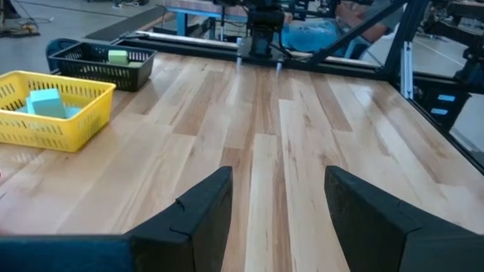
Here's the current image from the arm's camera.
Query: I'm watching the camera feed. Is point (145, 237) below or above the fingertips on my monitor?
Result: In the camera image, point (145, 237) is below the fingertips.
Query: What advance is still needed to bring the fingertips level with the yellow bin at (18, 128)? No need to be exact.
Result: Approximately 8 inches.
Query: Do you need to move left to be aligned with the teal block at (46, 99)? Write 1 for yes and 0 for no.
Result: 1
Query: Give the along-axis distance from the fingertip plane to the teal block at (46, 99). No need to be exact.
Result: Roughly 9 inches ahead of the tips.
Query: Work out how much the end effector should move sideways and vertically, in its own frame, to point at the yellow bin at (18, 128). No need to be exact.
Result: Go 12 inches left and 2 inches down.
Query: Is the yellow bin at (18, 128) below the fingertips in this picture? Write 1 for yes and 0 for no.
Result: 0.
